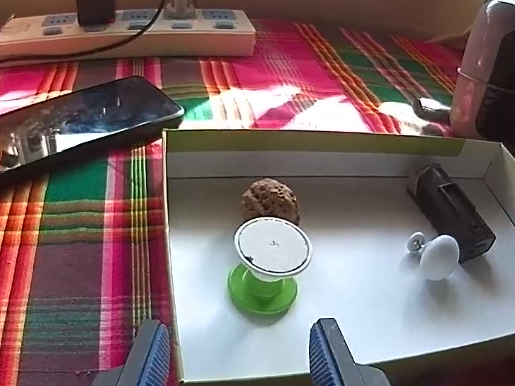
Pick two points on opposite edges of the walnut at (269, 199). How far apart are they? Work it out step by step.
Physical span ≈ 2.9 cm
Edges: (241, 196), (299, 203)
Span in the image = √((299 - 241)² + (203 - 196)²) = 58 px
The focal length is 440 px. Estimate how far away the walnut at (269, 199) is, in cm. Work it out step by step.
Depth = focal length · physical span / span in the image = 440 · 2.9 / 58 = 22.0 cm
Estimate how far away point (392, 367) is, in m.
0.152
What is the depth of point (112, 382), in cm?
8.9
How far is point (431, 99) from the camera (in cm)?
37.2
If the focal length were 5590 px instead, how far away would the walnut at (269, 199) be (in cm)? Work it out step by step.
Depth = focal length · physical span / span in the image = 5590 · 2.9 / 58 = 279.5 cm
